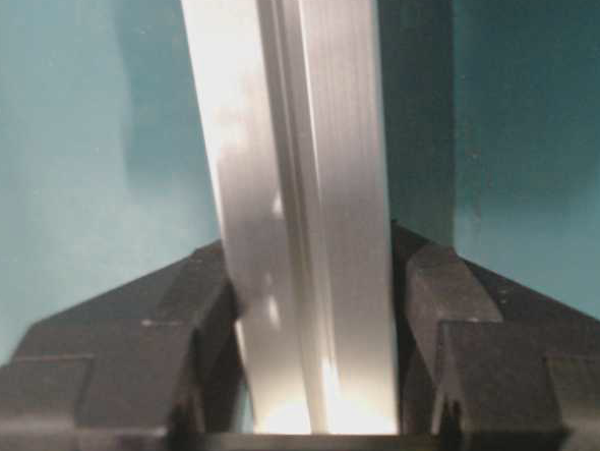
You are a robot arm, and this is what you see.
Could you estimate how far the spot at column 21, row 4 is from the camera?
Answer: approx. 147 millimeters
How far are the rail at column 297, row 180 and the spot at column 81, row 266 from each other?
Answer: approx. 85 millimeters
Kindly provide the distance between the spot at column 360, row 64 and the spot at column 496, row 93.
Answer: approx. 63 millimeters
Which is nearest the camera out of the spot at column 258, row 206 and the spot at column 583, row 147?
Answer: the spot at column 258, row 206
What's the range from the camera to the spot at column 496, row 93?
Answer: approx. 157 millimeters
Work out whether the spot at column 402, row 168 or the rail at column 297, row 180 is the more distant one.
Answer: the spot at column 402, row 168
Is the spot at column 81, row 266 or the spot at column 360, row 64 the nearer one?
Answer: the spot at column 360, row 64
